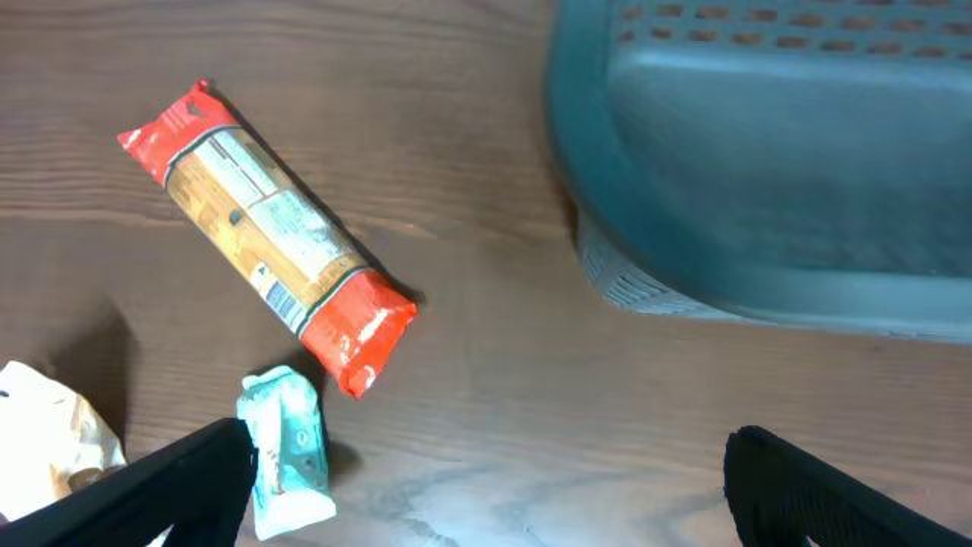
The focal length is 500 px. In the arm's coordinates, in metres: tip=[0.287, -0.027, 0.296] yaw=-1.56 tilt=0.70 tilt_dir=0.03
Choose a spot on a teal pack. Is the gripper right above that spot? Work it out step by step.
Teal pack: at (278, 411)
Where the gripper would land: (492, 408)
Offset right in the image ≈ -0.155 m
Offset up in the image ≈ -0.003 m
Image right, in the arm's axes = (cos(yaw), sin(yaw)) = (cos(-1.56), sin(-1.56)) = (0.011, -1.000)
Image up, in the arm's axes = (-sin(yaw), cos(yaw)) = (1.000, 0.011)
Move = offset right * image right + offset up * image up = -0.155 * (0.011, -1.000) + (-0.003) * (1.000, 0.011) = (-0.005, 0.155) m
Goal = tip + move = (0.287, -0.027) + (-0.005, 0.155) = (0.282, 0.128) m
Distance to move = sqrt((-0.005)^2 + 0.155^2) = 0.155 m
Lined up (within 0.02 m)? 0.155 >= 0.02, so no
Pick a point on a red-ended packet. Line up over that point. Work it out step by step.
Red-ended packet: at (336, 303)
Where the gripper would land: (492, 408)
Offset right in the image ≈ -0.119 m
Offset up in the image ≈ 0.076 m
Image right, in the arm's axes = (cos(yaw), sin(yaw)) = (cos(-1.56), sin(-1.56)) = (0.011, -1.000)
Image up, in the arm's axes = (-sin(yaw), cos(yaw)) = (1.000, 0.011)
Move = offset right * image right + offset up * image up = -0.119 * (0.011, -1.000) + 0.076 * (1.000, 0.011) = (0.075, 0.120) m
Goal = tip + move = (0.287, -0.027) + (0.075, 0.120) = (0.362, 0.093) m
Distance to move = sqrt(0.075^2 + 0.120^2) = 0.142 m
Lined up to begin with (within 0.02 m)? 0.142 >= 0.02, so no
